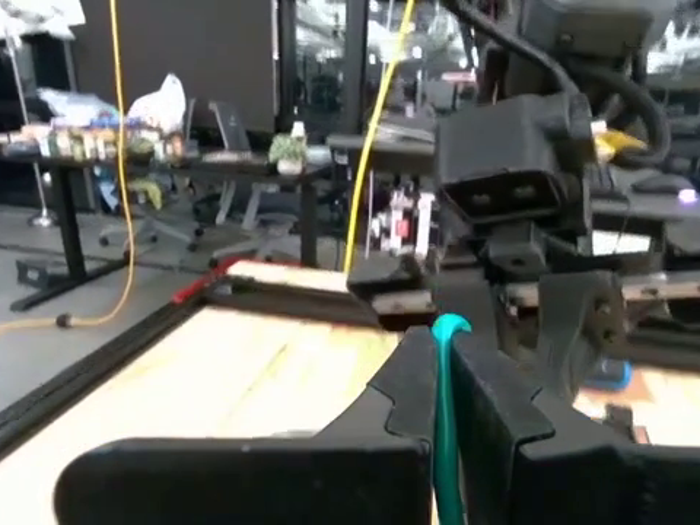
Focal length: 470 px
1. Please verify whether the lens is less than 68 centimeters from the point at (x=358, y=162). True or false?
false
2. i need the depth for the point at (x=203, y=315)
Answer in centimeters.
about 65.3 centimeters
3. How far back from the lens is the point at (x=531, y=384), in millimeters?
about 71 millimeters
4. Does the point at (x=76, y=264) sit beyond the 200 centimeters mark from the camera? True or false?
true
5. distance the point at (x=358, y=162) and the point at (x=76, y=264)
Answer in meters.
about 2.364 meters
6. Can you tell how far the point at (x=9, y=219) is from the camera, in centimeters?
about 397.7 centimeters
